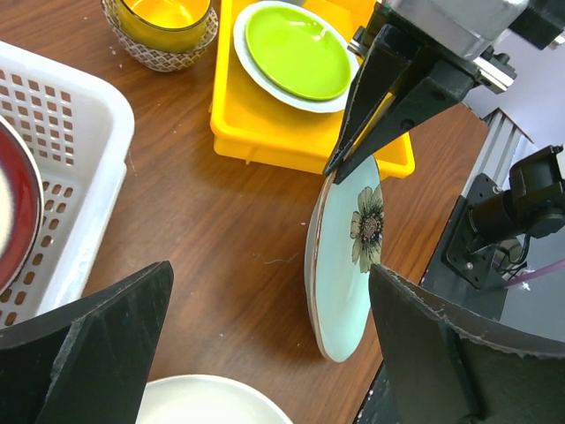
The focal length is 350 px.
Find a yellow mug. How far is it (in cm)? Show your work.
Location: (163, 31)
Opposite edges: (121, 26), (205, 26)
Size in the image = 205 - 121 = 84 px
Actual size ≈ 7.8 cm
Depth = focal length × actual size / size in the image = 350 × 7.8 / 84 = 32.5 cm
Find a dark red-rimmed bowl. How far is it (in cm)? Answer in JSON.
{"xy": [22, 208], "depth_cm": 23.3}
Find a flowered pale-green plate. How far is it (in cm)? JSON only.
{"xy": [344, 242], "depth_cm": 30.0}
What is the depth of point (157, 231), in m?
0.328
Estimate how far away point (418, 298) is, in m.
0.101
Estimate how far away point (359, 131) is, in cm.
22.9
